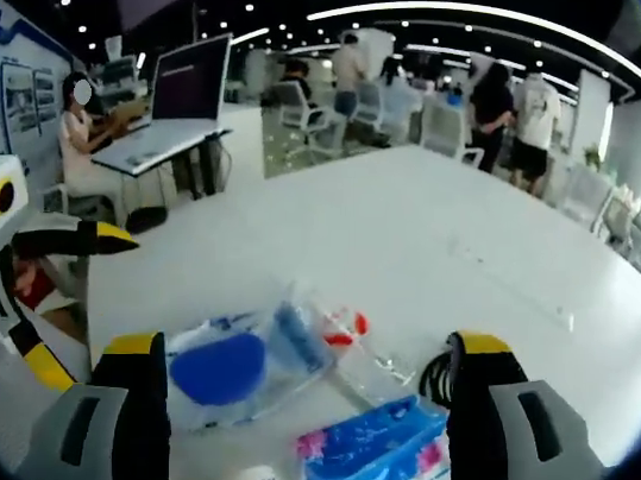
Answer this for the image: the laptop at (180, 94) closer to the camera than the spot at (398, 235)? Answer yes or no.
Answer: no
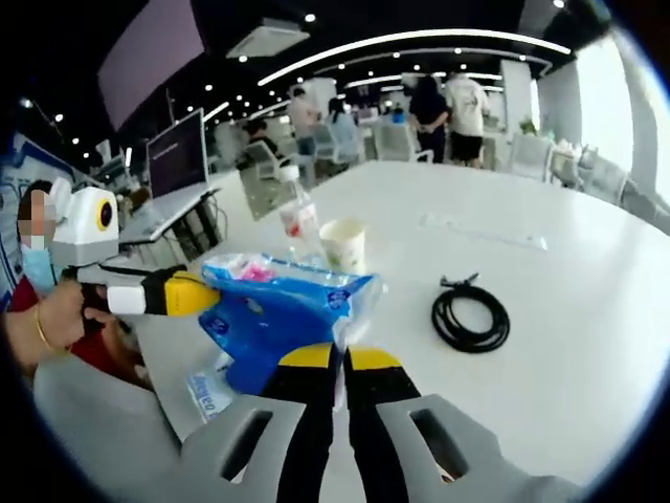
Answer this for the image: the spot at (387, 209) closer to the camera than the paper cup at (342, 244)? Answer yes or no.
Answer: no
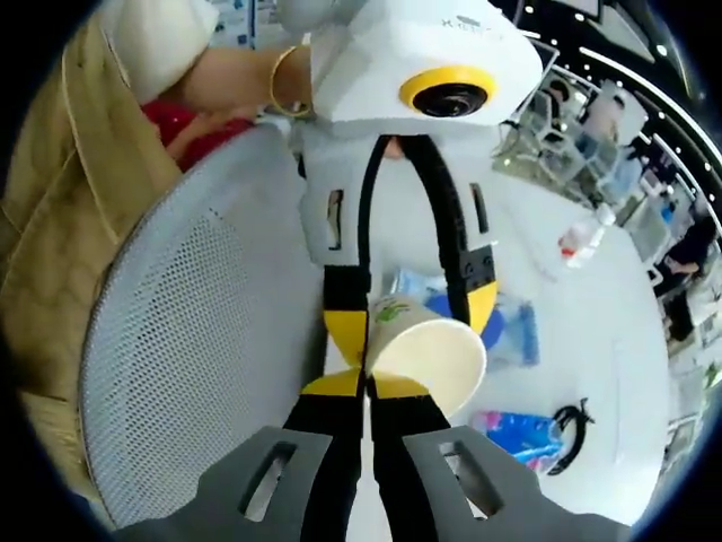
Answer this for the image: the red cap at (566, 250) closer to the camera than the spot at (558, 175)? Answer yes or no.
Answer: yes
